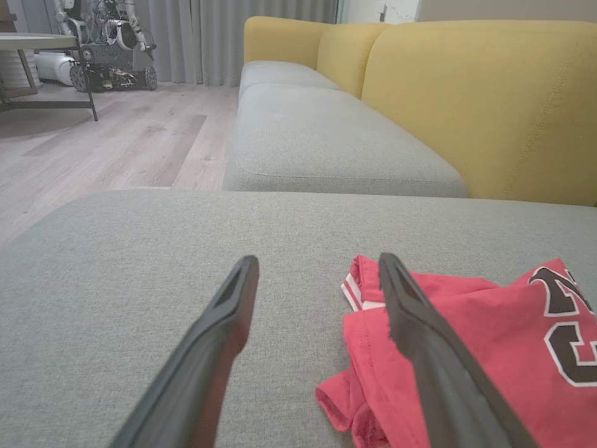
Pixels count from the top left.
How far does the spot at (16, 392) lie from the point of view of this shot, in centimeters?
Approx. 19.1 cm.

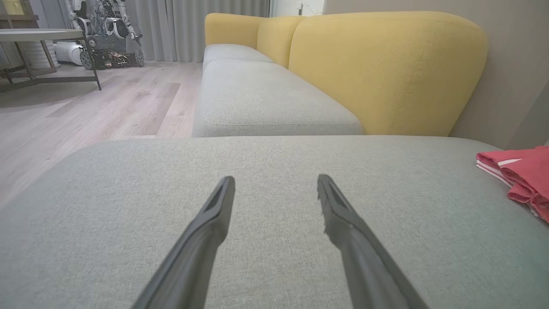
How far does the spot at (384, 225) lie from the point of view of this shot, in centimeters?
Approx. 25.6 cm.

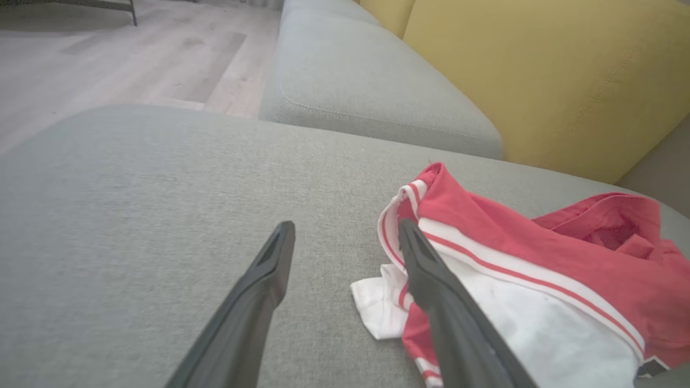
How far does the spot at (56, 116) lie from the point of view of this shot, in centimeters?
Approx. 79.0 cm.

